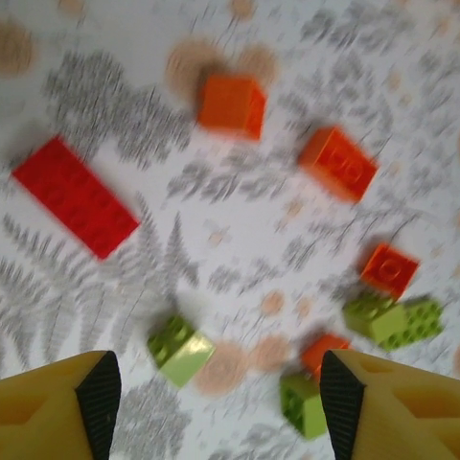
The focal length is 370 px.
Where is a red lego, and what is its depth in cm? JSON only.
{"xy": [53, 174], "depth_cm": 18.7}
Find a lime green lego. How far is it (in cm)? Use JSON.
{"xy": [178, 349], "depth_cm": 21.0}
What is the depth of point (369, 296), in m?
0.287
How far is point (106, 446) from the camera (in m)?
0.084
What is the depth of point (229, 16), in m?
0.233
